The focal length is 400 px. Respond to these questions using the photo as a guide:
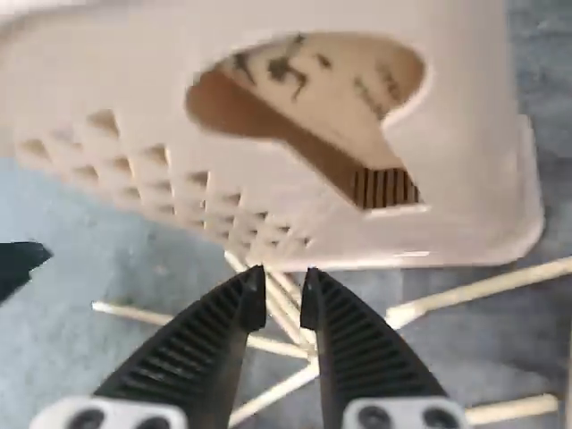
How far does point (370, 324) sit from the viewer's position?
10.3cm

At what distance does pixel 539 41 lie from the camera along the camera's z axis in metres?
0.180

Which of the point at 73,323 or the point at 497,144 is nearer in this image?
the point at 497,144

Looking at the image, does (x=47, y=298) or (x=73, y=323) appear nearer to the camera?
(x=73, y=323)

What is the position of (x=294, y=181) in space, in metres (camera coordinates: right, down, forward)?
(0.000, -0.010, 0.118)

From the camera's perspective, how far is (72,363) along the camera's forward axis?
0.297 meters

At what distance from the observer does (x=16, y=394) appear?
326mm

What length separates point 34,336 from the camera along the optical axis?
34.1 centimetres

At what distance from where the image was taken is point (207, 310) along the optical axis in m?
0.106

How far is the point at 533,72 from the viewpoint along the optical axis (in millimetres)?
177

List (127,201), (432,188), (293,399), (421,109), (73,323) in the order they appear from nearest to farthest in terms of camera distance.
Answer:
(421,109)
(432,188)
(127,201)
(293,399)
(73,323)

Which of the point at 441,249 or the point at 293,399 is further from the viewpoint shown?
the point at 293,399

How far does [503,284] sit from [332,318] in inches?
3.24

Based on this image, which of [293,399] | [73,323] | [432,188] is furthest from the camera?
[73,323]

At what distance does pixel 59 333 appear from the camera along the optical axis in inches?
12.65

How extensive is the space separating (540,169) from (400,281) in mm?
72

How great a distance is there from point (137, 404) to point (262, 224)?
9.0cm

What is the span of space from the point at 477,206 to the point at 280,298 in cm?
11.2

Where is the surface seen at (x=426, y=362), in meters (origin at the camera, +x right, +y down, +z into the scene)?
(0.053, 0.059, 0.162)

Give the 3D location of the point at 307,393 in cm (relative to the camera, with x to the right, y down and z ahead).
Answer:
(0.6, 8.2, 18.5)

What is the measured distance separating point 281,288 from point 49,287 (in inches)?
10.09

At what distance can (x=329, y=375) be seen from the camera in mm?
88

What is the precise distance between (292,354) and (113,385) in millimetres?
124
